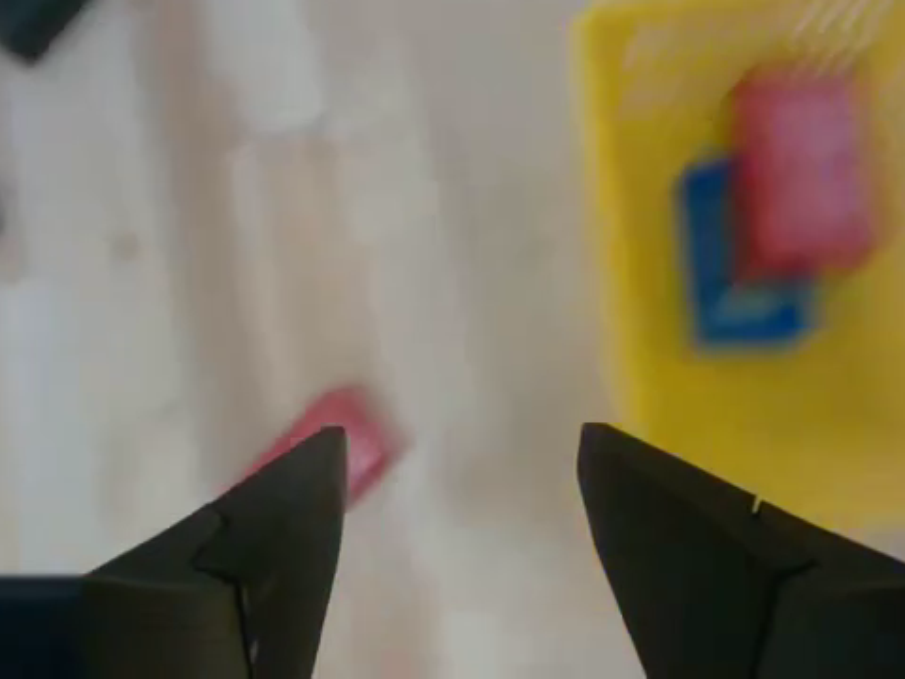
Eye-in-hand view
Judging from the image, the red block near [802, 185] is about 62 millimetres long.
